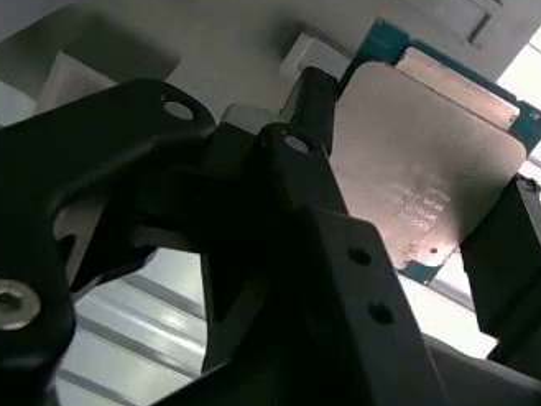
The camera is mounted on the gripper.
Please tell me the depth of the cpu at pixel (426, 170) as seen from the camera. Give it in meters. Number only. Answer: 0.137
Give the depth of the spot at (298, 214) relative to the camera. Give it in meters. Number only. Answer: 0.089
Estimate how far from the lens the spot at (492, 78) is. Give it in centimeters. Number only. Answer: 24.5
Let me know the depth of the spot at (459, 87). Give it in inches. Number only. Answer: 5.1
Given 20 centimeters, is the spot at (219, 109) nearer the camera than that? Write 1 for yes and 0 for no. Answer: 0
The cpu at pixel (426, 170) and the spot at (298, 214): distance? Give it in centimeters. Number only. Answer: 5.7
